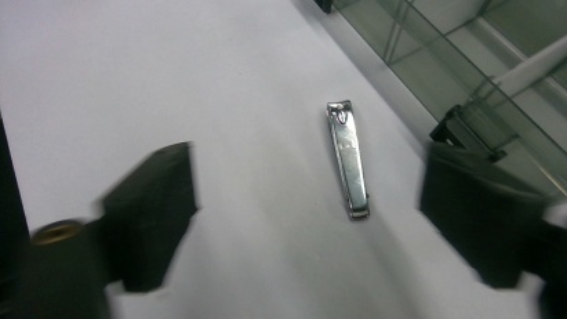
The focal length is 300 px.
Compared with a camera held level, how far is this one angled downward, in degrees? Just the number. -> 68
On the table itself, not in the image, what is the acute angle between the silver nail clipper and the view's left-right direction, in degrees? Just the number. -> 81
